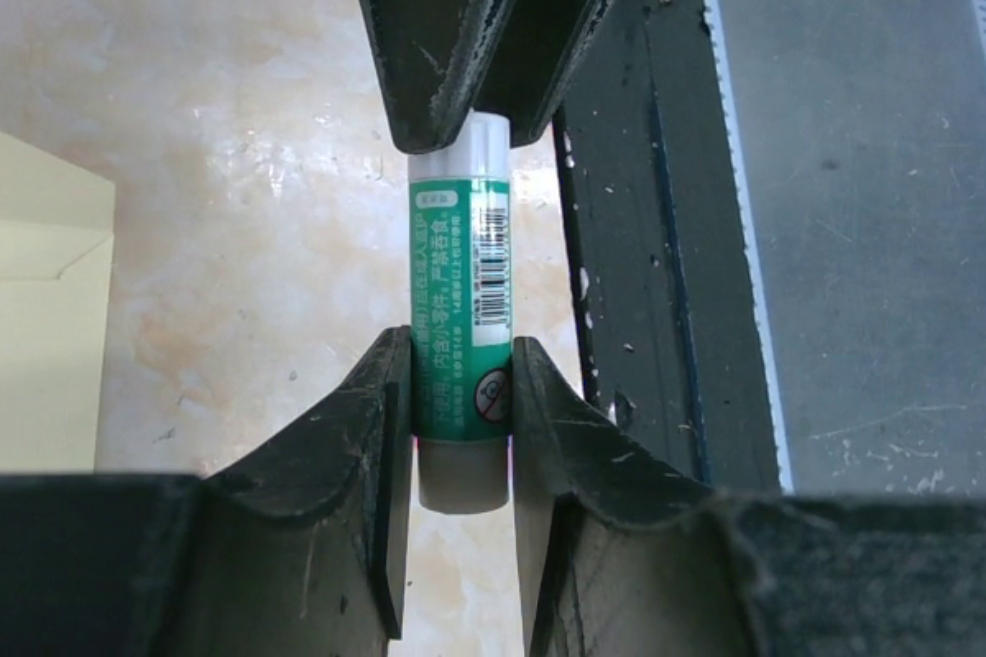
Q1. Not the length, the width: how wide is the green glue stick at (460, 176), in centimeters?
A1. 1.8 cm

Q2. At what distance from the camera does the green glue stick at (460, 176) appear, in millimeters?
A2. 125 mm

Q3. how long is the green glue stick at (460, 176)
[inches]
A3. 2.7 in

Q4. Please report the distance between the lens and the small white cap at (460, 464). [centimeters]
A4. 12.9 cm

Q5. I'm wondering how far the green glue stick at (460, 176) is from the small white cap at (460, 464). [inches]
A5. 2.0 in

